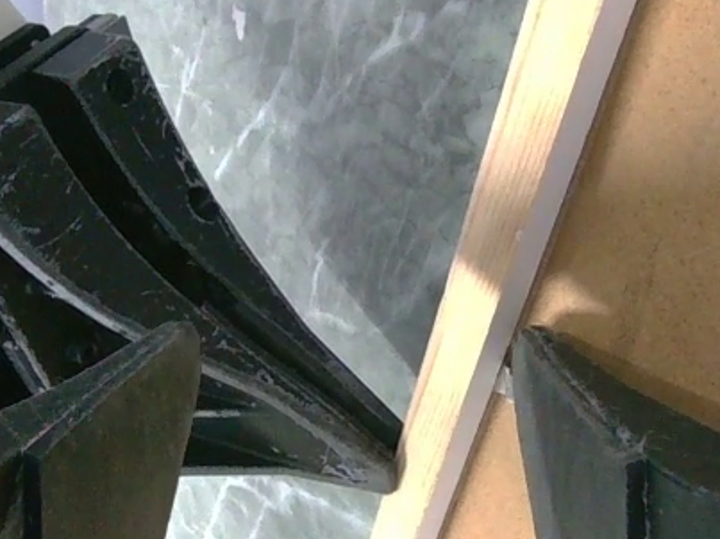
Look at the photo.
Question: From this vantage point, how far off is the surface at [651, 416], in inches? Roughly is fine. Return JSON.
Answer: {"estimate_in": 4}

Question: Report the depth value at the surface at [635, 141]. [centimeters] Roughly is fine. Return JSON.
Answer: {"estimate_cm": 12}

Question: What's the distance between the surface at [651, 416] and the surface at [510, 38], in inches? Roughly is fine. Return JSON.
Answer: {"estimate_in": 4}

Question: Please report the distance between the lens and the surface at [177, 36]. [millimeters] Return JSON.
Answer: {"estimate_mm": 320}

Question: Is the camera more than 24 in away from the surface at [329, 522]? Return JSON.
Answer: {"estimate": false}

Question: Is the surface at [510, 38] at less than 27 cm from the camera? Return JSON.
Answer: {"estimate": true}

